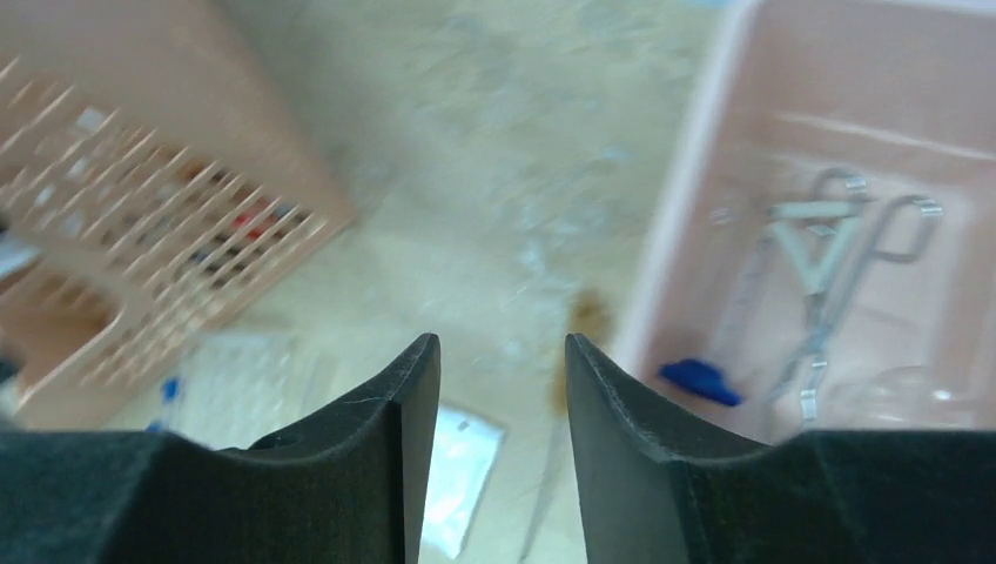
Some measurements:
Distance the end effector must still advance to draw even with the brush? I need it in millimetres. 141 mm
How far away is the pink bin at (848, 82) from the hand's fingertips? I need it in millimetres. 278 mm
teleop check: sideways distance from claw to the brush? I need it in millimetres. Right: 60 mm
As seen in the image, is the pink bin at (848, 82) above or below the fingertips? Above
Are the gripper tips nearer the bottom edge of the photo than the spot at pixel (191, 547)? No
